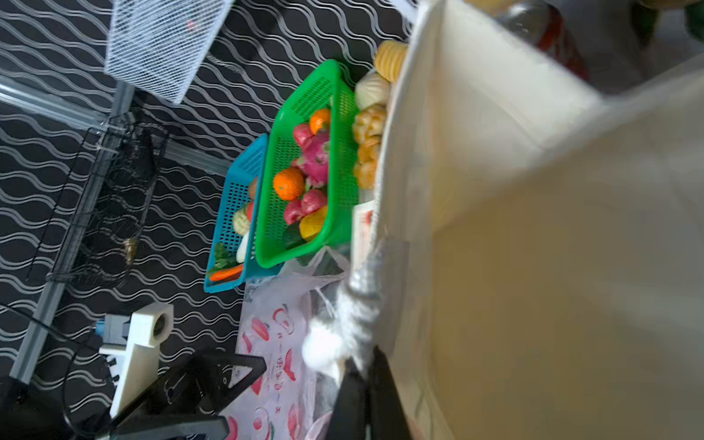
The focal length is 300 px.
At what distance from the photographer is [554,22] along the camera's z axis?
9.38 inches

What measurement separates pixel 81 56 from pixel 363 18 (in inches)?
22.43

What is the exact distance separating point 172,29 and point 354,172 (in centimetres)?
31.8

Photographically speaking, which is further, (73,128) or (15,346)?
(73,128)

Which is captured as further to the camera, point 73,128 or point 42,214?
point 73,128

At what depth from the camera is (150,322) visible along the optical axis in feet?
0.982

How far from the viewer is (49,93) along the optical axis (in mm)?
703

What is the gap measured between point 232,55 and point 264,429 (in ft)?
2.317

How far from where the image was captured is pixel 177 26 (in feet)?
1.292

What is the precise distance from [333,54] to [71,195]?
67.6cm

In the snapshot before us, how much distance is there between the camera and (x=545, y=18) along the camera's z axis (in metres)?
0.239

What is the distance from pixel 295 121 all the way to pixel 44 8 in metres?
0.462

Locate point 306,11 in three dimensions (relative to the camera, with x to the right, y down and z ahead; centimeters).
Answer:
(-7.9, -34.5, 51.2)

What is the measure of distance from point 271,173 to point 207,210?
13.66 inches

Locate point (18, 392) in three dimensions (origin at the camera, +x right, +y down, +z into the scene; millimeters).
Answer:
(-279, 135, 277)

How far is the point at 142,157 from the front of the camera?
2.453 feet

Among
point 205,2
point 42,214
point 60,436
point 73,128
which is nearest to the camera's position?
point 60,436

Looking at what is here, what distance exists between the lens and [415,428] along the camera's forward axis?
0.340ft

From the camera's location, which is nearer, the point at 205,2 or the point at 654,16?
the point at 654,16

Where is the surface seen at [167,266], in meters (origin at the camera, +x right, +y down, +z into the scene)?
(-0.486, 0.112, 0.837)

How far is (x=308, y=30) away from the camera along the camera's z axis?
545 millimetres

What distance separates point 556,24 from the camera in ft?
0.783

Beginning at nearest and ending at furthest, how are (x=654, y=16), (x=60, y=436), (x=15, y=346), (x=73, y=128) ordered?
(x=654, y=16), (x=60, y=436), (x=15, y=346), (x=73, y=128)
